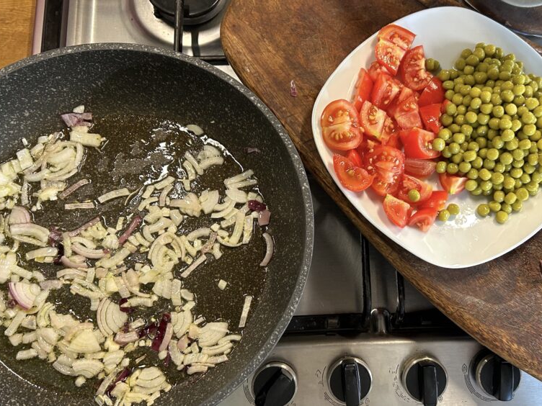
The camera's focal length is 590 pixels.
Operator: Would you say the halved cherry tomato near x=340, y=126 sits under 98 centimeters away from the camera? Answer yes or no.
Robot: Yes
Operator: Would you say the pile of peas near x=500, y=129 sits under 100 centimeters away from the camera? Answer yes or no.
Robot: Yes
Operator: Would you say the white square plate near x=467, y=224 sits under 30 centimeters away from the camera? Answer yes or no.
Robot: No
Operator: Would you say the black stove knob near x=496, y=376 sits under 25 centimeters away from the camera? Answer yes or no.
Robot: No
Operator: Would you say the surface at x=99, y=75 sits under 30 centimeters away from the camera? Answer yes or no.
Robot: No
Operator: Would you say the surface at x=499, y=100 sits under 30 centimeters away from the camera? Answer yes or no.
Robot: No
